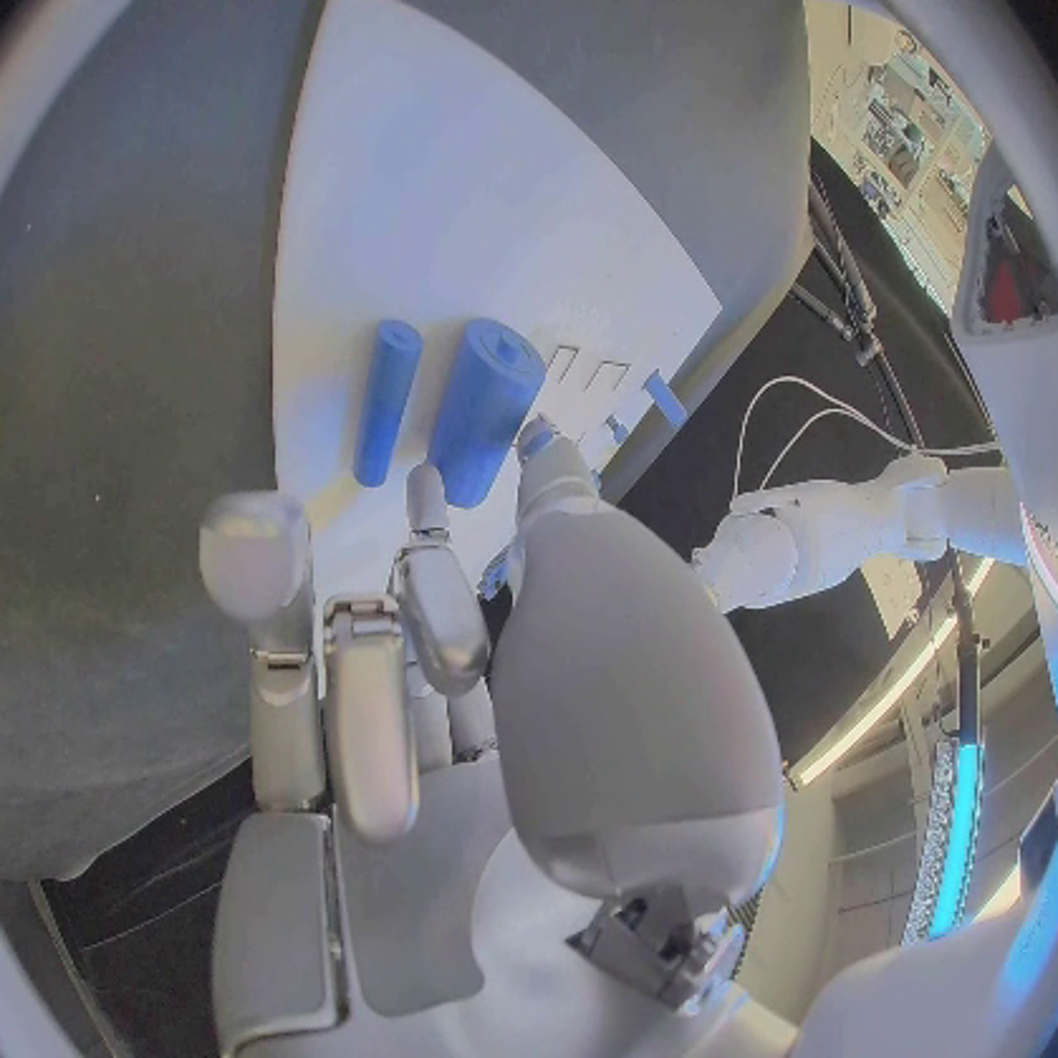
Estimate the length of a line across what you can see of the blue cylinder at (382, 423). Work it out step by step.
Actual size ≈ 4.9 cm
Edge pixels: (370, 487), (403, 321)
Size in the image = √((403 − 370)² + (487 − 321)²) = 169 px
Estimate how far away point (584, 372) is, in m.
0.17
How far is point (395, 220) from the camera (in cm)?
6.9
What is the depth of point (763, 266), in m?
0.27
